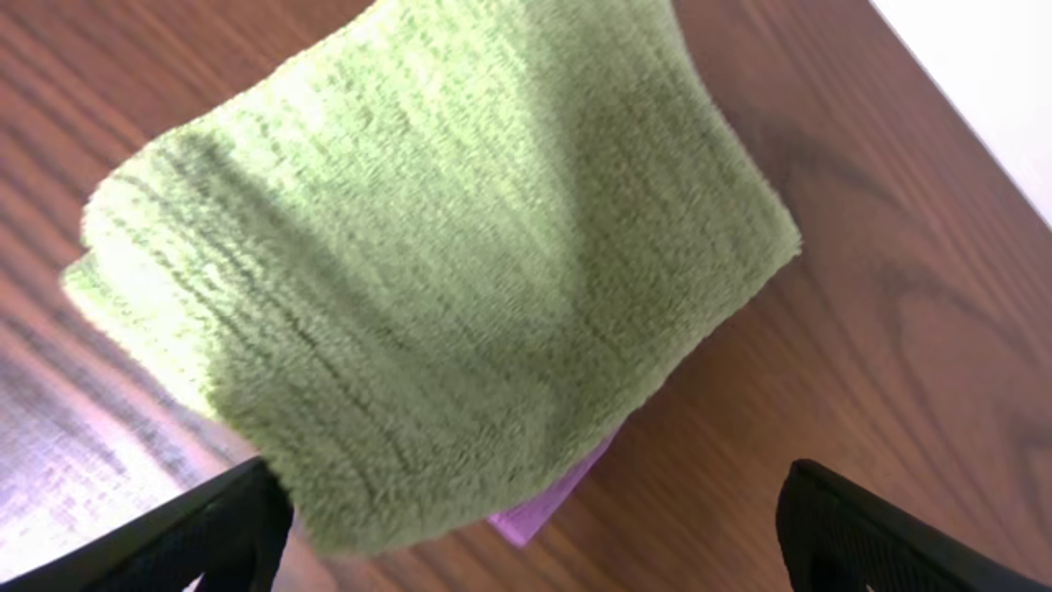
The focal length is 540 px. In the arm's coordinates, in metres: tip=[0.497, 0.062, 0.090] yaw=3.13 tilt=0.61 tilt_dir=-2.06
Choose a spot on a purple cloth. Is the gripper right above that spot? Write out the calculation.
Purple cloth: at (520, 523)
Spot straight below the gripper: (442, 411)
Error right in the image ≈ 0.023 m
Error up in the image ≈ -0.035 m
Image right, in the arm's axes = (cos(yaw), sin(yaw)) = (cos(3.13), sin(3.13)) = (-1.000, 0.012)
Image up, in the arm's axes = (-sin(yaw), cos(yaw)) = (-0.012, -1.000)
Move = error right × image right + error up × image up = 0.023 × (-1.000, 0.012) + (-0.035) × (-0.012, -1.000) = (-0.023, 0.035) m
New position = tip + move = (0.497, 0.062) + (-0.023, 0.035) = (0.474, 0.097) m
Distance to move = √((-0.023)² + 0.035²) = 0.042 m
Lined up (within 0.02 m)? 0.042 ≥ 0.02, so no
